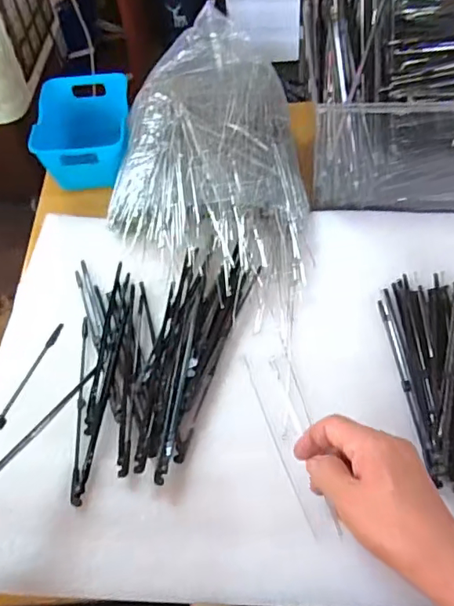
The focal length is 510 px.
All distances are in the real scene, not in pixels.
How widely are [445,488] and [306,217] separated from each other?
0.293 m

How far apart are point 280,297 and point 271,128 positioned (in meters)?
0.222

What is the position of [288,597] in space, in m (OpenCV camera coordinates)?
(0.043, 0.204, 0.346)

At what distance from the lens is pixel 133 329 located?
479 mm

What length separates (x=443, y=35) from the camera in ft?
1.656

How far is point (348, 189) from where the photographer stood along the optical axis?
546 millimetres

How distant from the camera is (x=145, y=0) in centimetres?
180.7

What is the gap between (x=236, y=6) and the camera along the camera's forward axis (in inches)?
56.31

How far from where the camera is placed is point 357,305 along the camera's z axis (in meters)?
0.487

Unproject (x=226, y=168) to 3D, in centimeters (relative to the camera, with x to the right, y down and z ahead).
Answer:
(-0.1, -14.1, 54.2)

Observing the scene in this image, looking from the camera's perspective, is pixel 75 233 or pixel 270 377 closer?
pixel 270 377

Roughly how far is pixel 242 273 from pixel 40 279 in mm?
205

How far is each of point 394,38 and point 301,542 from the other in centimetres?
46.9

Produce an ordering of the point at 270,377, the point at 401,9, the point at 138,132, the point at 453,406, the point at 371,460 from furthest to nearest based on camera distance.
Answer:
the point at 138,132, the point at 401,9, the point at 270,377, the point at 453,406, the point at 371,460

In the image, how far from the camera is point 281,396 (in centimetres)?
43.0

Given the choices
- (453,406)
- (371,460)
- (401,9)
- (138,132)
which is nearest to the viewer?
(371,460)

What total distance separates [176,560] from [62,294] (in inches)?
10.67

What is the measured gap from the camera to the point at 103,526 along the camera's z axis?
0.377 m

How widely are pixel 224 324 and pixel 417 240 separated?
22.9 cm

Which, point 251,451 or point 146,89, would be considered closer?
point 251,451

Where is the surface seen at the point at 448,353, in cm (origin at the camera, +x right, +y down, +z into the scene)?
(18.7, 4.3, 43.3)

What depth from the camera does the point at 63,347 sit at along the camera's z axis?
0.463 meters
